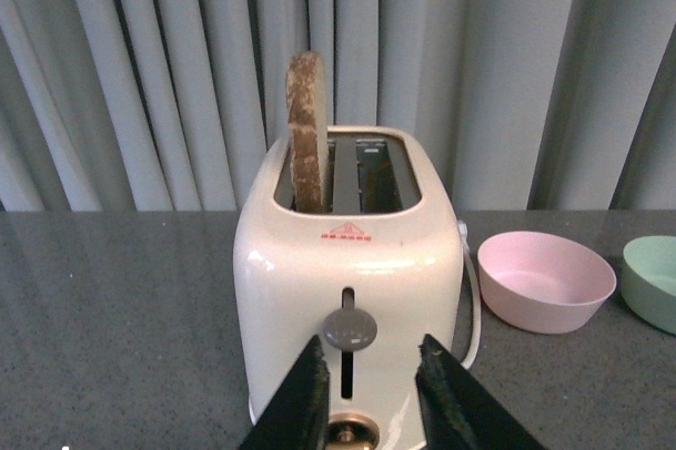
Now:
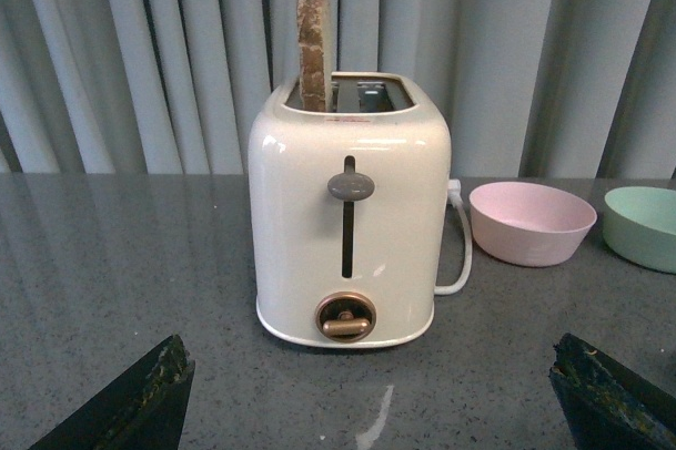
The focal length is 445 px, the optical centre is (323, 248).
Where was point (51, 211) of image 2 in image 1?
[33, 263]
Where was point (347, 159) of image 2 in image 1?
[346, 290]
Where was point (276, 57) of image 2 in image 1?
[268, 90]
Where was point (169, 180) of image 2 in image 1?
[158, 219]
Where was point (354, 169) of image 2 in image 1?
[353, 301]
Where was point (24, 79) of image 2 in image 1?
[1, 115]
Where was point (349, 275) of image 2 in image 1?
[348, 397]
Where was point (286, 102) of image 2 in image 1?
[276, 190]
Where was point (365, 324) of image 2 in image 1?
[367, 448]
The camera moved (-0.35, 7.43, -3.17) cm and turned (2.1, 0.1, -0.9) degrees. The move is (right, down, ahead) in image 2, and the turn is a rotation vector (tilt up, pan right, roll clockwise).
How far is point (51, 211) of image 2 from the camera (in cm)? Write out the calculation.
Match in image 1: (33, 263)
Lens distortion: small
Without the rotation = (33, 263) rotated by (-2.1, -0.1, 0.9) degrees = (31, 275)
Shift in y = 275 − 211 = 64 px
Pixels from centre = 275 − 248 = 27 px
Depth = (focal length × move down − pixels from centre × move ahead) ÷ shift = (445 × 7.43 − 27 × (-3.17)) ÷ 64 = (3306.35 − (-85.59)) ÷ 64 = 3391.94 ÷ 64 = 53.0 cm
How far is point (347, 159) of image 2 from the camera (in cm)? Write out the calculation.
Match in image 1: (346, 290)
Lens distortion: small
Without the rotation = (346, 290) rotated by (-2.1, -0.1, 0.9) degrees = (345, 307)
Shift in y = 307 − 159 = 148 px
Pixels from centre = 307 − 248 = 59 px
Depth = (focal length × move down − pixels from centre × move ahead) ÷ shift = (445 × 7.43 − 59 × (-3.17)) ÷ 148 = (3306.35 − (-187.03)) ÷ 148 = 3493.38 ÷ 148 = 23.6 cm
